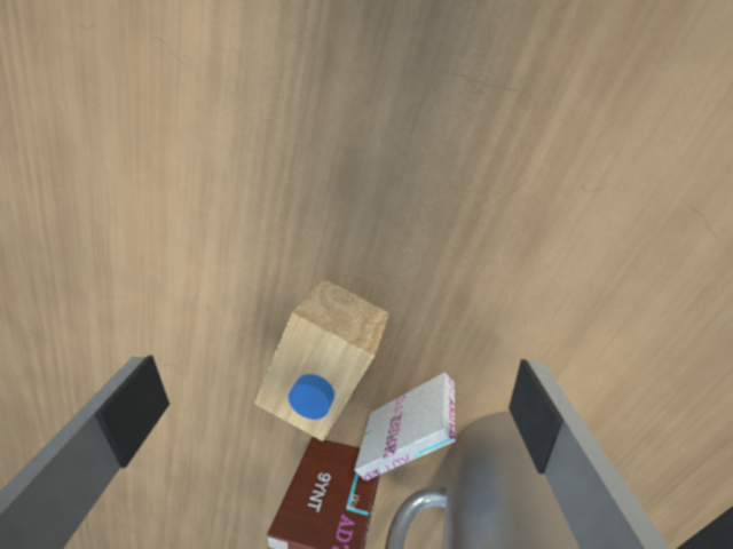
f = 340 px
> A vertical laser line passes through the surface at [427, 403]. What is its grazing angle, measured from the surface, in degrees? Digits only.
0
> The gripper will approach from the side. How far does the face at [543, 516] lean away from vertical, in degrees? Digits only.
3
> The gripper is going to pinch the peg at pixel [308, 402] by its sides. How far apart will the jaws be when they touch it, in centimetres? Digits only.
2.1
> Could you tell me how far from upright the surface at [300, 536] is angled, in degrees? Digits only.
1
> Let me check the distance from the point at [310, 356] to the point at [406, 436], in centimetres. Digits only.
6.4
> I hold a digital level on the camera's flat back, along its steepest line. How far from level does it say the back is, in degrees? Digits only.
26
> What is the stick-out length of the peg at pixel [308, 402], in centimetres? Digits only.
0.8
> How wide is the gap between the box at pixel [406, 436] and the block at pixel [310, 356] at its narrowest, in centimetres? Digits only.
2.3
